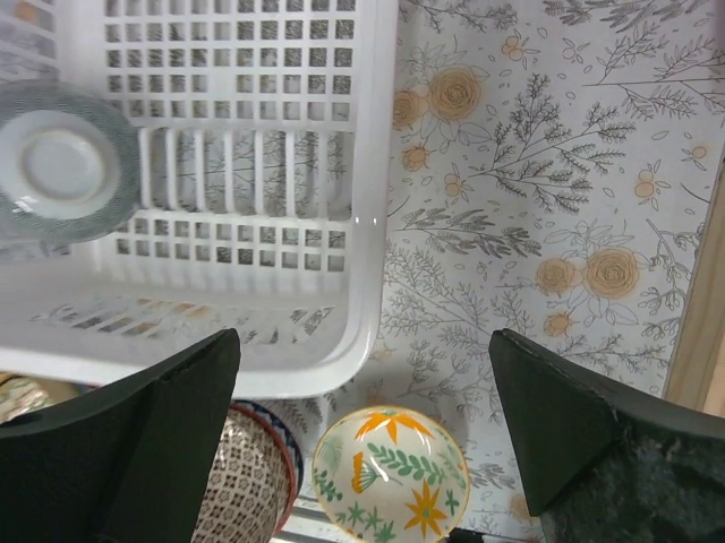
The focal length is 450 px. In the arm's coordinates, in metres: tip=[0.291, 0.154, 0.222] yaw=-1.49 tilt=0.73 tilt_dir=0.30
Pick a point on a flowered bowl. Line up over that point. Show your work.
Flowered bowl: pixel (391, 481)
Where the gripper would land: (417, 255)
Gap right in the picture ≈ -0.017 m
Gap up in the picture ≈ -0.199 m
Picture right, in the arm's axes = (cos(yaw), sin(yaw)) = (cos(-1.49), sin(-1.49)) = (0.081, -0.997)
Picture up, in the arm's axes = (-sin(yaw), cos(yaw)) = (0.997, 0.081)
Move = gap right · picture right + gap up · picture up = -0.017 · (0.081, -0.997) + (-0.199) · (0.997, 0.081) = (-0.200, 0.001) m
New position = tip + move = (0.291, 0.154) + (-0.200, 0.001) = (0.091, 0.155) m
Distance to move = √((-0.200)² + 0.001²) = 0.200 m
Already lined up (within 0.02 m)? 0.200 ≥ 0.02, so no
